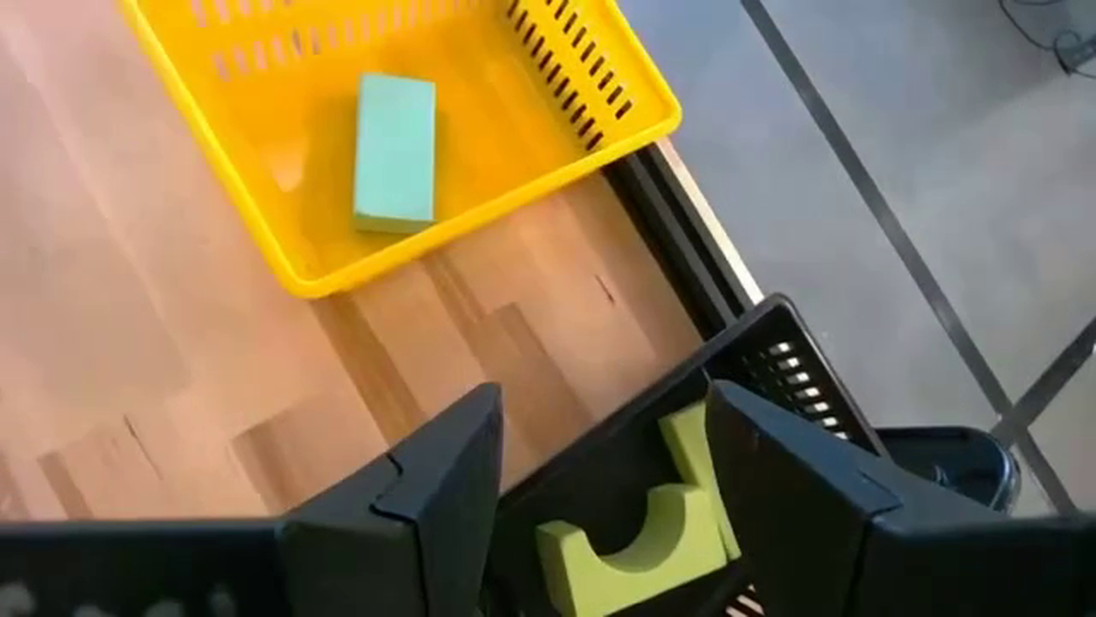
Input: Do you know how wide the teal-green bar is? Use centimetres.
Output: 3.0
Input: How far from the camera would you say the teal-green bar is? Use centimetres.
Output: 21.2
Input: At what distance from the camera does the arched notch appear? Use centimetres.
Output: 22.4
